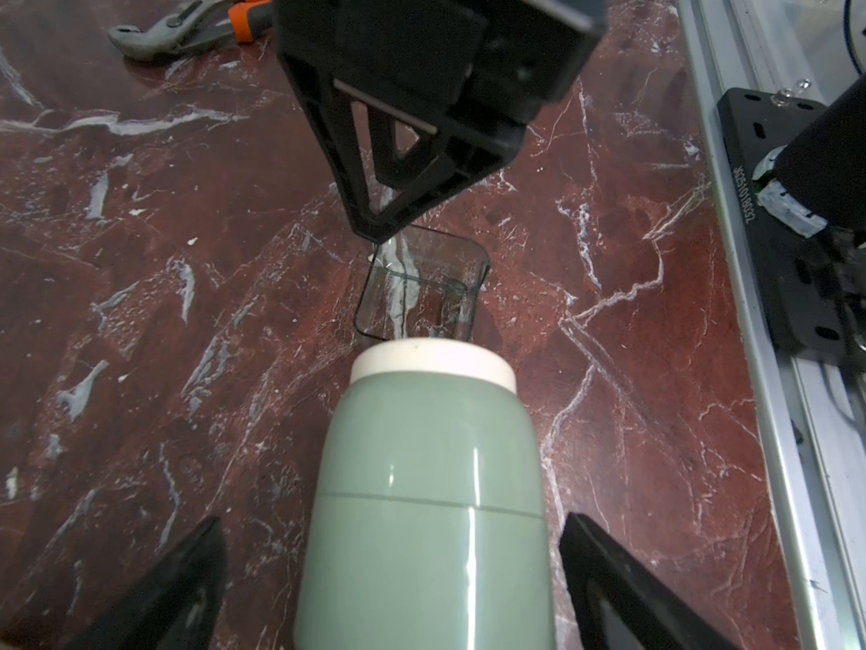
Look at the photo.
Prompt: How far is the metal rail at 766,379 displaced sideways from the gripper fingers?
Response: 7.3 in right

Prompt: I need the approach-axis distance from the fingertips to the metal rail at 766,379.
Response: 3.4 in

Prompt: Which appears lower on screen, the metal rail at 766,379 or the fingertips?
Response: the fingertips

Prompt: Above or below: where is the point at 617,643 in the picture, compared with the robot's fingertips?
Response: below

